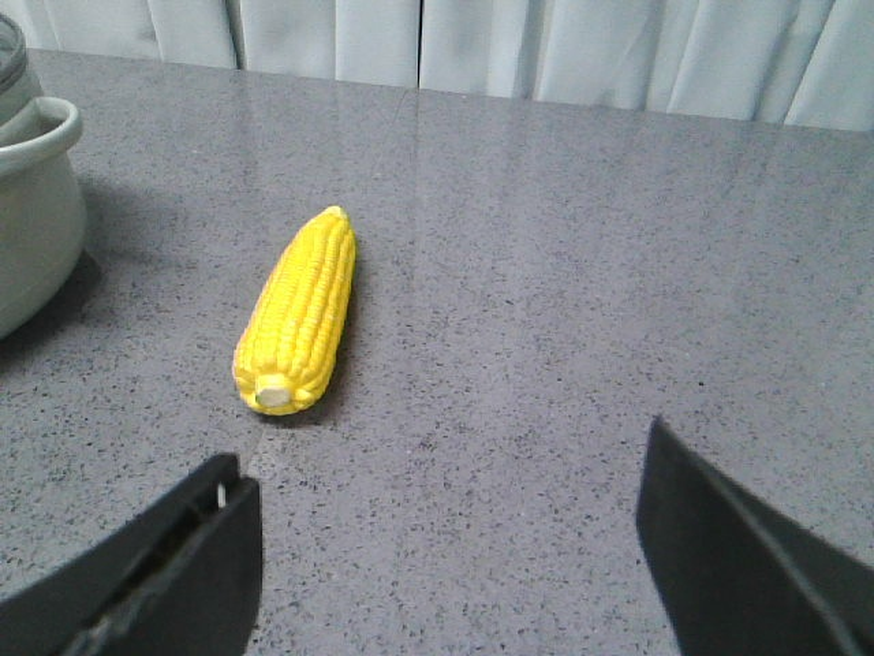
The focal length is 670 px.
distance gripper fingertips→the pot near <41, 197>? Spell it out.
three hundred thirty-seven millimetres
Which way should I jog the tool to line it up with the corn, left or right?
left
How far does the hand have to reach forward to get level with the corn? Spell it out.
two hundred three millimetres
